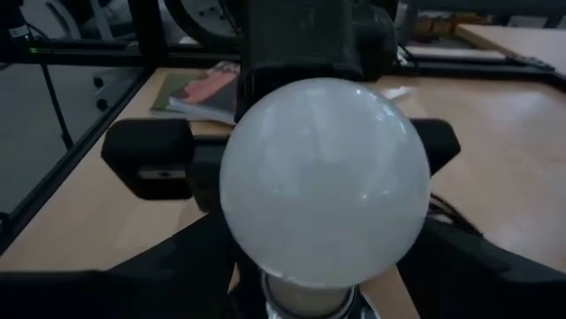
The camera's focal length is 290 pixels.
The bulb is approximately 2.1 inches in width.
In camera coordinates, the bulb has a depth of 2.6 inches.
